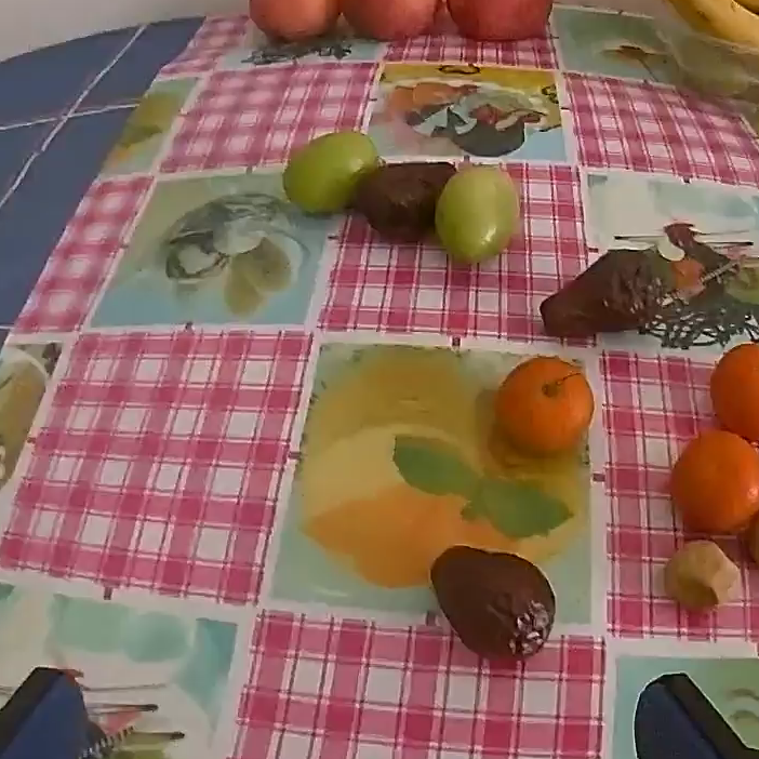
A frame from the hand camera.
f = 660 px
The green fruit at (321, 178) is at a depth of 30.0 cm.
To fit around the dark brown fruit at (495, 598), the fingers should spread 3.7 cm.
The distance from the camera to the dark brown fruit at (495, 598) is 19.8 cm.
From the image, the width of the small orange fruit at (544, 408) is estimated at 3.7 cm.
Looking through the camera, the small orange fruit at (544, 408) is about 22.9 cm away.
